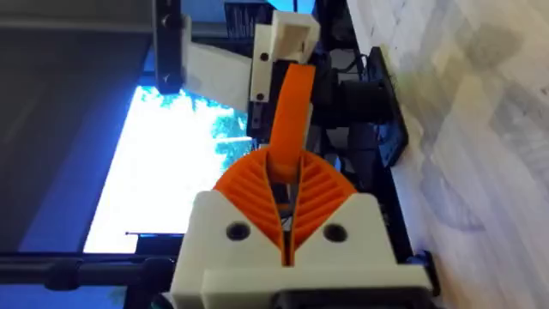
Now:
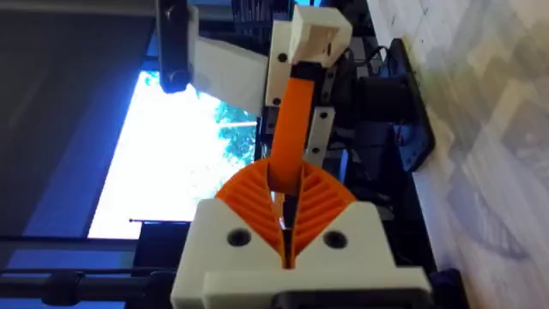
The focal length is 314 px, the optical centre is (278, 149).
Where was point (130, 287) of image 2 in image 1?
[128, 271]
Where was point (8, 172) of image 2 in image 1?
[4, 186]
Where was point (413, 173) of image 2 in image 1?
[391, 168]
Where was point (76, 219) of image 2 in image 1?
[72, 233]
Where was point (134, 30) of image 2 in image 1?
[131, 46]
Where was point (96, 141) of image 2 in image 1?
[93, 155]
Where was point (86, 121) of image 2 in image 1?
[83, 135]
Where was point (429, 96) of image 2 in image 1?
[403, 96]
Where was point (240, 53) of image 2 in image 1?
[228, 57]
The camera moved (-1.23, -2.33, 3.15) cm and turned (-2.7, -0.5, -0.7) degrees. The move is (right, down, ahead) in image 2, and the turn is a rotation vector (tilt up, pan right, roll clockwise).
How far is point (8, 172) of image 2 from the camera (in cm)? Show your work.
Match in image 1: (4, 186)
Lens distortion: small
Corrected for the turn = (4, 186) rotated by (2.7, 0.5, 0.7) degrees = (10, 168)
Shift in y = 168 - 172 = -4 px, too small to triangulate
Depth by eye: about 225.0 cm
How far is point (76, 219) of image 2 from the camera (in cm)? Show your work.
Match in image 1: (72, 233)
Lens distortion: small
Corrected for the turn = (72, 233) rotated by (2.7, 0.5, 0.7) degrees = (77, 214)
Shift in y = 214 - 219 = -5 px, too small to triangulate
Depth by eye: about 218.9 cm
